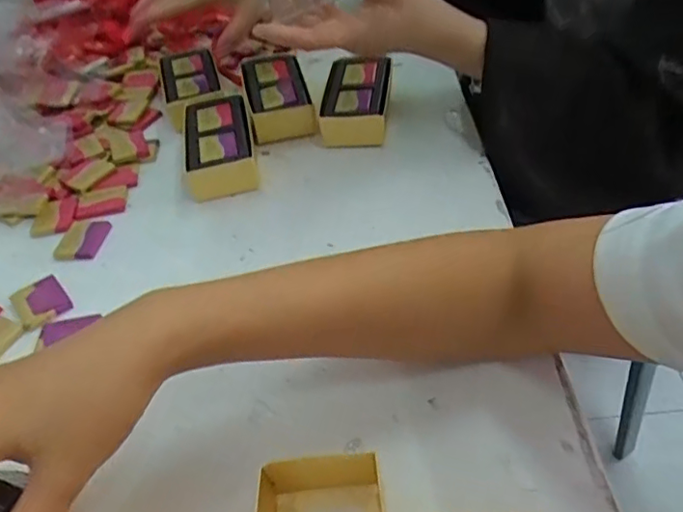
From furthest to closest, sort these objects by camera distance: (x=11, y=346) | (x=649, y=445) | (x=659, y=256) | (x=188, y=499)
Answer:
(x=649, y=445), (x=11, y=346), (x=188, y=499), (x=659, y=256)

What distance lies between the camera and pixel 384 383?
1.102 ft

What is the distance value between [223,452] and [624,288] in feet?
0.741

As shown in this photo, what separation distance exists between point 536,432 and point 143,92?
0.513 m

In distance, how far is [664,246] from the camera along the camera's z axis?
0.797 feet

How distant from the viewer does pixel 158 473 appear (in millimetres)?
316

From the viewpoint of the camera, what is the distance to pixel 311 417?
33.1cm

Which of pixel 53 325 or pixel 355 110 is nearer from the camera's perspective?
pixel 53 325

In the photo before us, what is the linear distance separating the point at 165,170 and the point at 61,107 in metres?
0.173

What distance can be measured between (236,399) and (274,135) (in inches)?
10.51

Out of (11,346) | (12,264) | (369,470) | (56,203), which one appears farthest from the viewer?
(56,203)

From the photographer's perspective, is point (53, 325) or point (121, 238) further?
point (121, 238)

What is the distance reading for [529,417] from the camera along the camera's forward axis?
31.6 cm

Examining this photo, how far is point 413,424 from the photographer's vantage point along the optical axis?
319 mm

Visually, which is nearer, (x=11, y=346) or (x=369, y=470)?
(x=369, y=470)

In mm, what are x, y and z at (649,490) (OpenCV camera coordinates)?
(526, 400, 975)

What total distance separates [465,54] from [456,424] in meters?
0.311

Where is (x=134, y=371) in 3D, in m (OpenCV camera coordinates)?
(-0.088, 0.049, 0.250)

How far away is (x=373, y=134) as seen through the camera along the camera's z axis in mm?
495

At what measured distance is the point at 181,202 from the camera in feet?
1.617

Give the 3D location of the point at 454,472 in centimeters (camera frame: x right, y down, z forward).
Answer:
(5.9, 11.3, 30.1)

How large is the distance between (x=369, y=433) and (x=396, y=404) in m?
0.022

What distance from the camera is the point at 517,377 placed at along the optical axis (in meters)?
0.331
